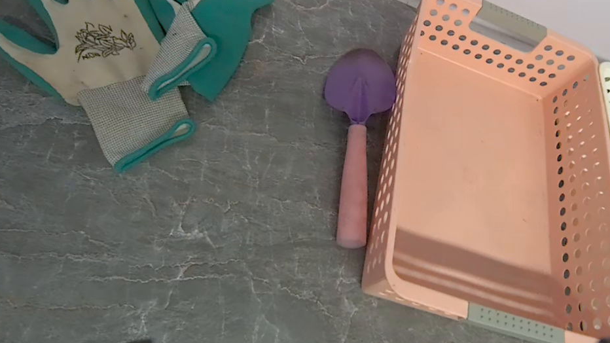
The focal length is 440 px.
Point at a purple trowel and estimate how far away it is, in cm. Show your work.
Pixel: (360, 88)
Endpoints: (360, 48), (360, 247)
Span in pixels = 247 - 48 = 199 px
Real span ≈ 19.5 cm
Distance = focal length × real span / span in pixels = 440 × 19.5 / 199 = 43.1 cm
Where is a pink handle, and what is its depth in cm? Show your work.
Pixel: (351, 216)
Endpoints: (351, 248), (353, 124)
Span in pixels = √((353 - 351)² + (248 - 124)²) = 124 px
Real span ≈ 10.4 cm
Distance = focal length × real span / span in pixels = 440 × 10.4 / 124 = 36.9 cm
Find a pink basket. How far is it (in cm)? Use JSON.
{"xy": [495, 222], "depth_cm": 44.3}
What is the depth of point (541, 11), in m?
0.573
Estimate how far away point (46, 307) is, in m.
0.300
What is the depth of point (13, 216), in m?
0.317
